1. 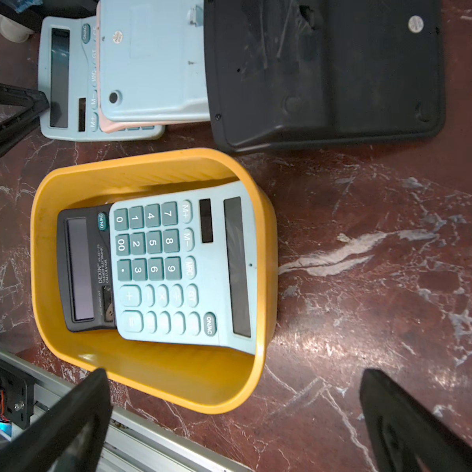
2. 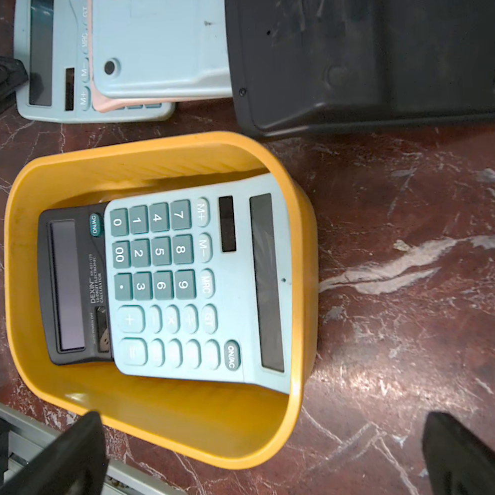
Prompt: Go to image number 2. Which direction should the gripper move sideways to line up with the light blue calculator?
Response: Left.

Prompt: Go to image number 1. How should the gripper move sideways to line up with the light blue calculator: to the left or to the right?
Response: Left.

